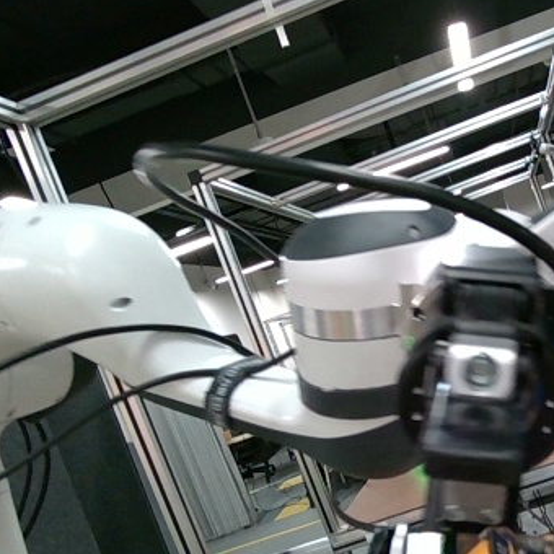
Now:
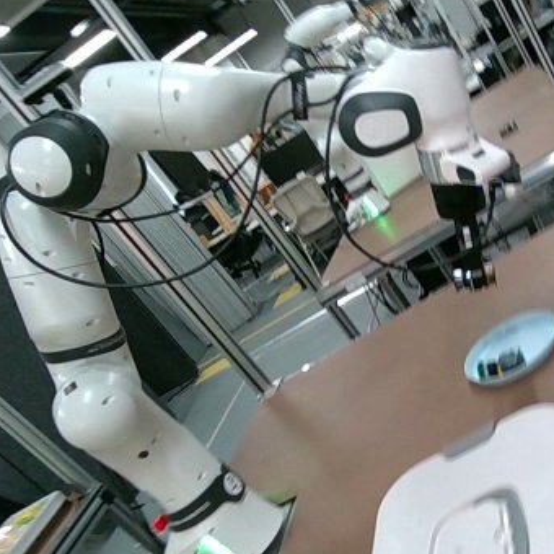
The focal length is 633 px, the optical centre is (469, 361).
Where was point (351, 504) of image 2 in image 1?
out of view
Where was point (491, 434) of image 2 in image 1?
out of view
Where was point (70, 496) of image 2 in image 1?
out of view
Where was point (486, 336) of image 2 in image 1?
out of view
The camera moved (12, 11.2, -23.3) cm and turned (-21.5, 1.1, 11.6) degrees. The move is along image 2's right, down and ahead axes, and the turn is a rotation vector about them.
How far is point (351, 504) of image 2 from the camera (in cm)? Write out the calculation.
Match in image 1: out of view, so can't triangulate
Estimated depth ≈ 100.4 cm
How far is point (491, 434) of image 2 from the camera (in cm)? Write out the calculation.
Match in image 1: out of view, so can't triangulate
Estimated depth ≈ 66.7 cm
